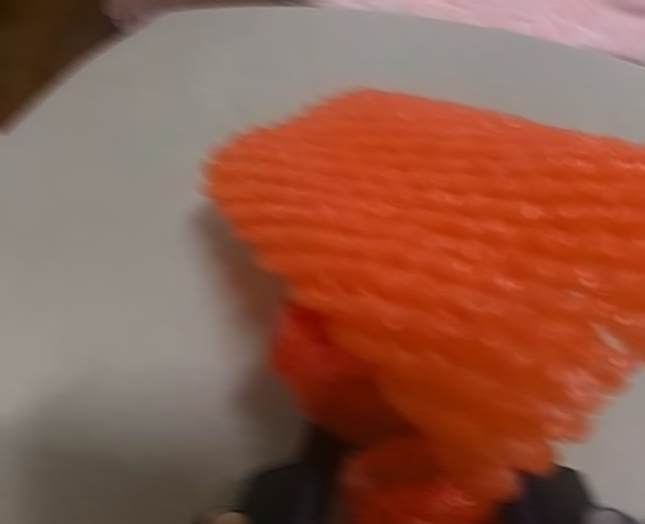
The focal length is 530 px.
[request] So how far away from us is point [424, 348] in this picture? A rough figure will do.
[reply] The depth is 8 cm.
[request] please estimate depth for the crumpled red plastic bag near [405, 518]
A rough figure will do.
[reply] About 8 cm.
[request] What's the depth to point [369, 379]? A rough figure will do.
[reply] About 9 cm from the camera.
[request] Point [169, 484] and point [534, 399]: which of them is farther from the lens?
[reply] I'd go with point [169, 484].
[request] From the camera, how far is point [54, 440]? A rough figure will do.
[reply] I'd estimate 13 cm.
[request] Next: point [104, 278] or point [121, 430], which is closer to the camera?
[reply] Point [121, 430], I think.
